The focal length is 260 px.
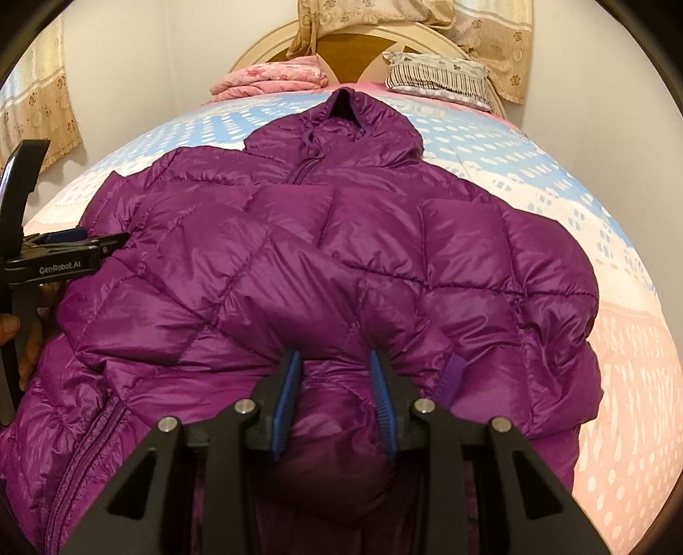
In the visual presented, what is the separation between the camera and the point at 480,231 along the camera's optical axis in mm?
147

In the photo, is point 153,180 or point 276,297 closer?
point 276,297

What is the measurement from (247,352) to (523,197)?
34.7 centimetres

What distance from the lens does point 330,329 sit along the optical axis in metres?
0.107

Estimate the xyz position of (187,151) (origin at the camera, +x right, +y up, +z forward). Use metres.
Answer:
(-0.180, 0.172, 0.250)

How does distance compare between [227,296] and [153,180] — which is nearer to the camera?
[227,296]

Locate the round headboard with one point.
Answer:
[372, 43]

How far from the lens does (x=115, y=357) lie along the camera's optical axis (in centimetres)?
8.8

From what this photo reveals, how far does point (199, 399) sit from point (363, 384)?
6.5 centimetres

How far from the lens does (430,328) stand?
10.9cm

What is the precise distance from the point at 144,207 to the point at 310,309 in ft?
0.578

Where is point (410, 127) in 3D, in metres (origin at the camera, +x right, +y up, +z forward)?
(0.109, 0.238, 0.311)

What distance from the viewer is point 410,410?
0.071m

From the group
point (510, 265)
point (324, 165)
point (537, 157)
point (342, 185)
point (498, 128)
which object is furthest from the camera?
point (498, 128)

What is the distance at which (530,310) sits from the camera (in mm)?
110

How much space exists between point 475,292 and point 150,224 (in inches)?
8.19

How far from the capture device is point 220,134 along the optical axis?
0.420 metres

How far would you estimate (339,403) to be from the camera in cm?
8.8
